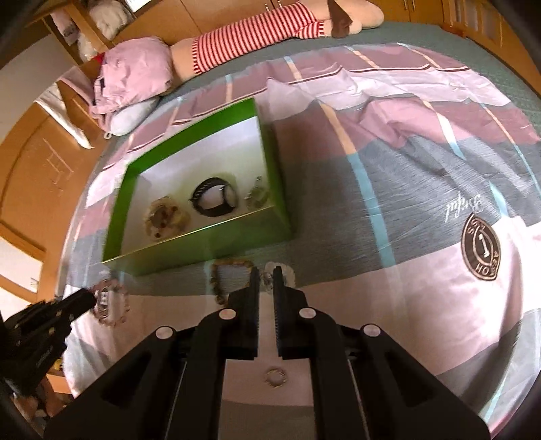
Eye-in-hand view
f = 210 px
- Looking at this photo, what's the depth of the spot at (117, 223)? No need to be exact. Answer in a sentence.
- The camera sees the spot at (117, 223) at a depth of 0.28 m.
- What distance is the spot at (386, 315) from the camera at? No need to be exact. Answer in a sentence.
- The spot at (386, 315) sits 0.16 m from the camera.
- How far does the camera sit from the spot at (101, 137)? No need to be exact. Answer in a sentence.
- The spot at (101, 137) appears at a camera distance of 0.63 m.
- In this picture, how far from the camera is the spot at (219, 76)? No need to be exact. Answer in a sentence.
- Measured from the camera, the spot at (219, 76) is 0.58 m away.
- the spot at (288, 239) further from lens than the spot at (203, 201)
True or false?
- false
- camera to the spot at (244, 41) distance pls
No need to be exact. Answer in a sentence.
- The spot at (244, 41) has a depth from the camera of 0.59 m.
